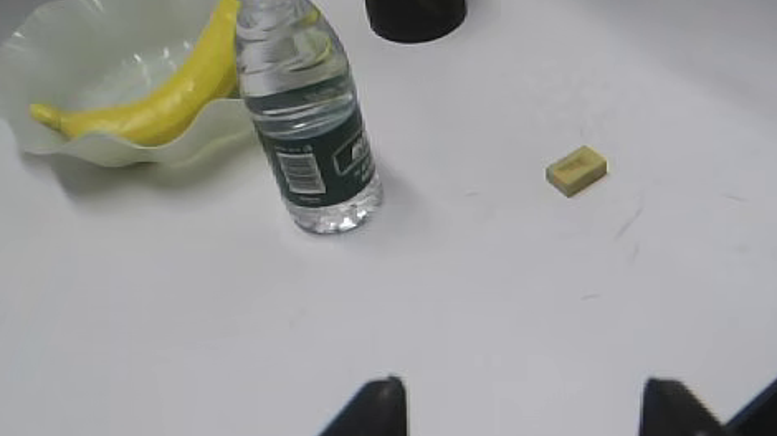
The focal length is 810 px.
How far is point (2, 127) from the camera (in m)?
0.586
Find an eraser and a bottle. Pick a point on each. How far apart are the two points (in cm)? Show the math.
Eraser: at (574, 167), depth: about 49.4 cm
Bottle: at (306, 101), depth: about 41.9 cm
Gap in the image plane: about 14.8 cm
Depth gap = 49.4 - 41.9 = 7.5 cm
Straight-line distance = sqrt(gap in the image plane^2 + depth gap^2) = sqrt(14.8^2 + 7.5^2) = 16.6 cm
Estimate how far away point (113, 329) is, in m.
0.451
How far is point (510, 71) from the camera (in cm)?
58.5
